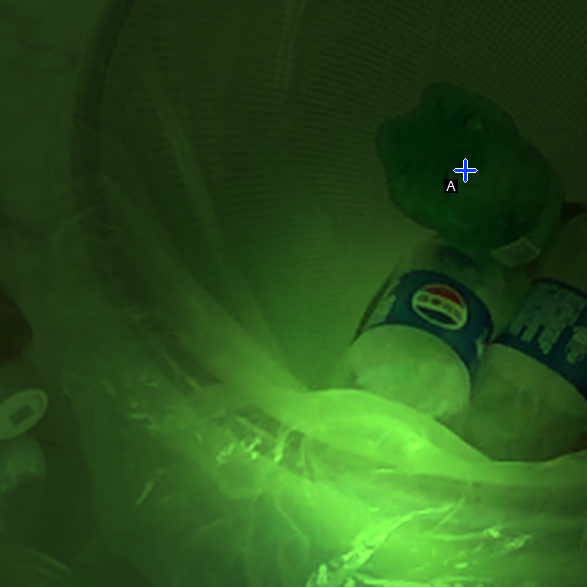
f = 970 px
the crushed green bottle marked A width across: 2.3 in
